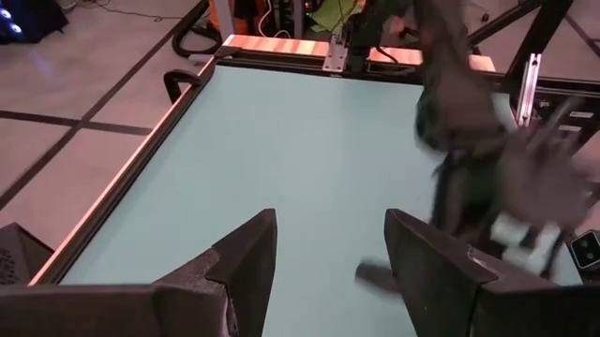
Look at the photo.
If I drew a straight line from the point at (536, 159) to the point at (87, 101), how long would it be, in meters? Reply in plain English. The distance of the point at (536, 159) from the point at (87, 101) is about 2.342 m.
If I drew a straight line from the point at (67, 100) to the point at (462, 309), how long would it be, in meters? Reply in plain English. The distance of the point at (67, 100) from the point at (462, 309) is about 2.468 m.
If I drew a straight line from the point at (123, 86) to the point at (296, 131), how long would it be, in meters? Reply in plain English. The distance of the point at (123, 86) from the point at (296, 131) is about 1.899 m.
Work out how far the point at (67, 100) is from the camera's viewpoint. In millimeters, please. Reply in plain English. The point at (67, 100) lies at roughly 1929 mm from the camera.
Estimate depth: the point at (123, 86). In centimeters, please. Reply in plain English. The distance from the camera to the point at (123, 86) is 204.6 cm.
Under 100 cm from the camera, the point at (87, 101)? no
